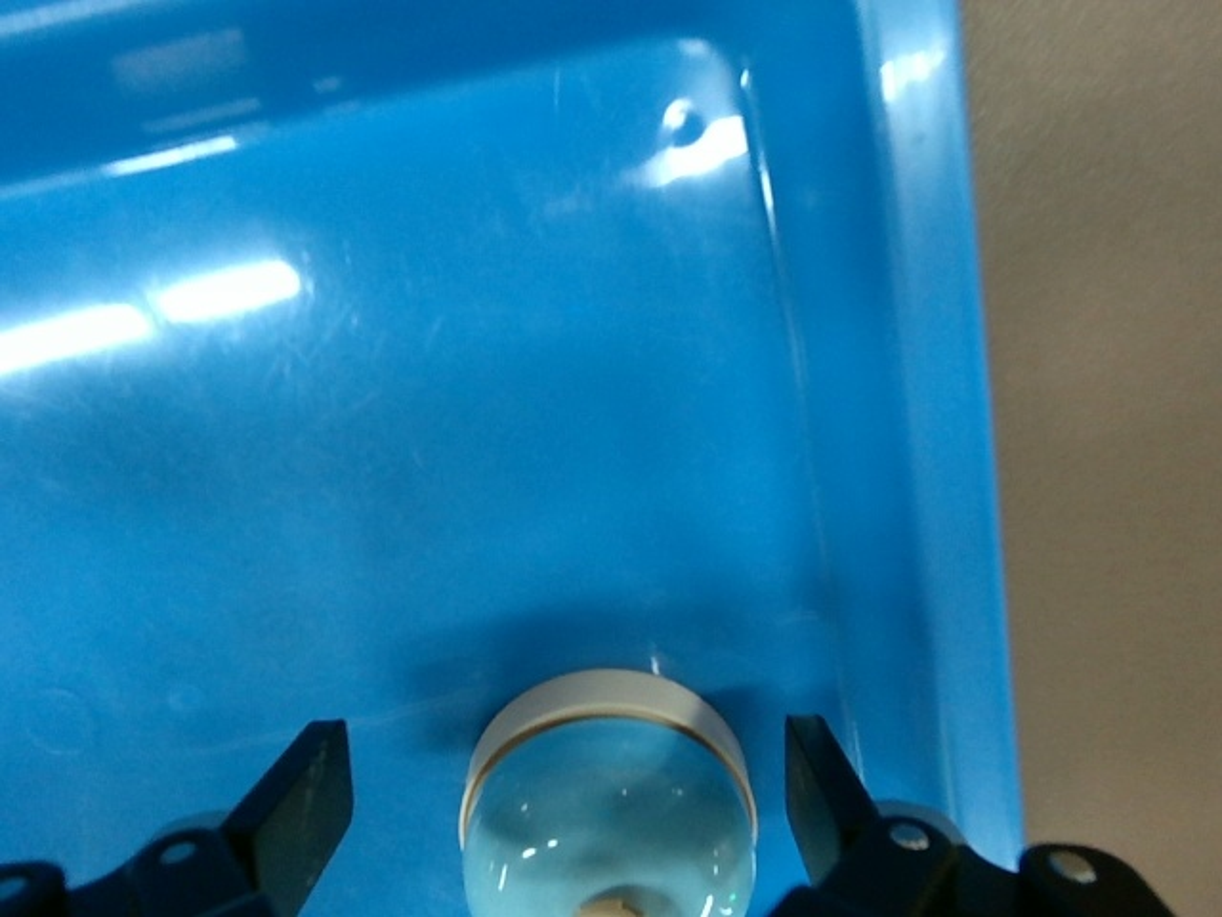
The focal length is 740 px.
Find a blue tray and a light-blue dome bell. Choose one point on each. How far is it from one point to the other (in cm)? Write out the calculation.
Blue tray: at (476, 285), depth ≈ 14.0 cm
Light-blue dome bell: at (606, 801), depth ≈ 14.0 cm
Gap in the image plane ≈ 10.1 cm
Depth gap = 14.0 − 14.0 = 0.0 cm
Total distance = √(gap in the image plane² + depth gap²) = √(10.1² + 0.0²) = 10.1 cm
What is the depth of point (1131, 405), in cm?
14.9
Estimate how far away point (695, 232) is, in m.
0.14
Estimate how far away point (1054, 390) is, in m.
0.15
